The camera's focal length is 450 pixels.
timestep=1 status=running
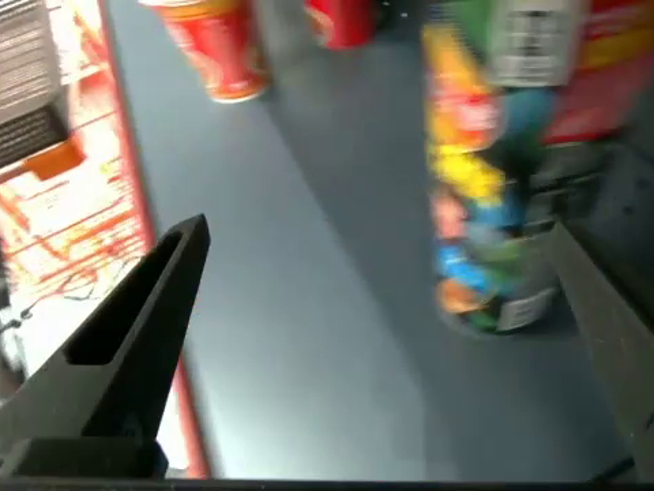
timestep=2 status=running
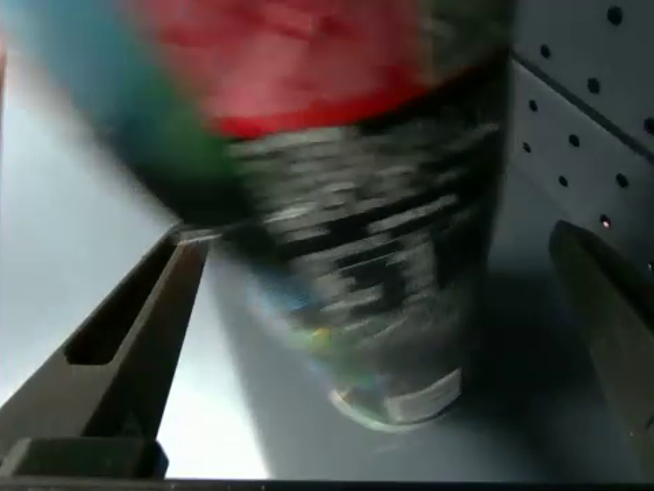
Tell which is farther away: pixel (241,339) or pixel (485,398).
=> My answer is pixel (241,339).
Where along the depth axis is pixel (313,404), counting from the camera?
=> Depth: 18.4 centimetres.
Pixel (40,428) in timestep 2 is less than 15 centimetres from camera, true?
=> yes
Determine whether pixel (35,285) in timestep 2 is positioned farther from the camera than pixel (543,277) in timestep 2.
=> yes
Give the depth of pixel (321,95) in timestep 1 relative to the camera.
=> Approximately 40.9 centimetres.
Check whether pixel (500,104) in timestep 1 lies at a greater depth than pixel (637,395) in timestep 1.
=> yes
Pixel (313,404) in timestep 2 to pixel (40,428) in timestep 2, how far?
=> About 12.9 centimetres, straight-line.
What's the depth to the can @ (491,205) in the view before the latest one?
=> Close to 17.7 centimetres.
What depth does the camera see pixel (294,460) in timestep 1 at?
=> 24.1 centimetres or so.
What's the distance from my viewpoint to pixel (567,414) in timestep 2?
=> It's about 15.9 centimetres away.
